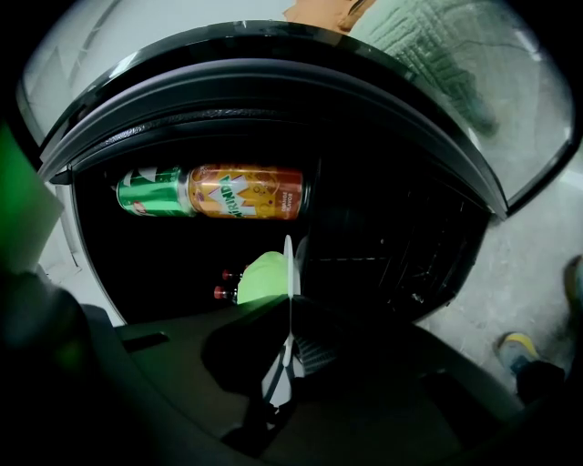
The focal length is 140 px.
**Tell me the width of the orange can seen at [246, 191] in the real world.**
About 4.6 centimeters.

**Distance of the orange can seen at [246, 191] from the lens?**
It's 10.5 centimeters away.

